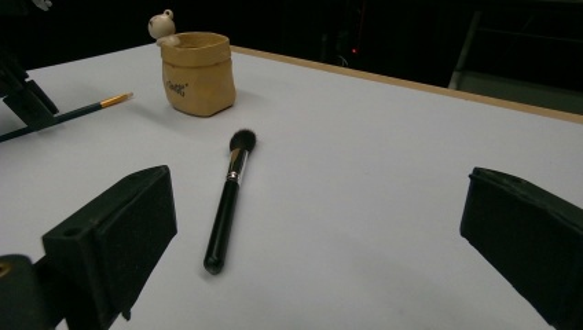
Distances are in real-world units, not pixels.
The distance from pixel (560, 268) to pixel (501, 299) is 119 mm.
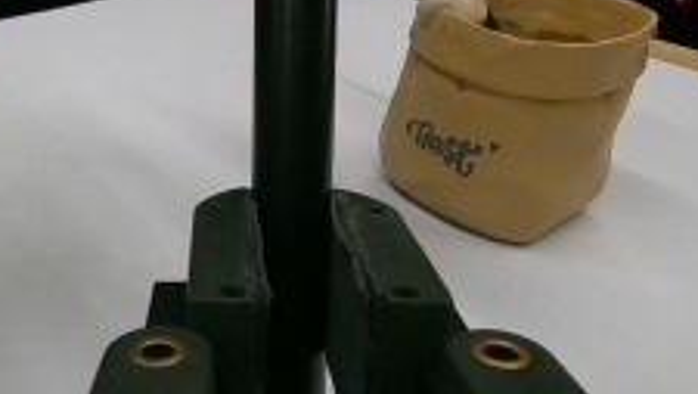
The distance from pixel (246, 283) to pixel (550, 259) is 201 mm.
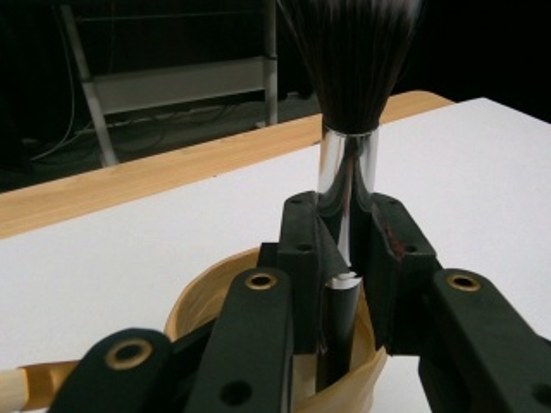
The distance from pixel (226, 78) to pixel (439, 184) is 1481 mm.
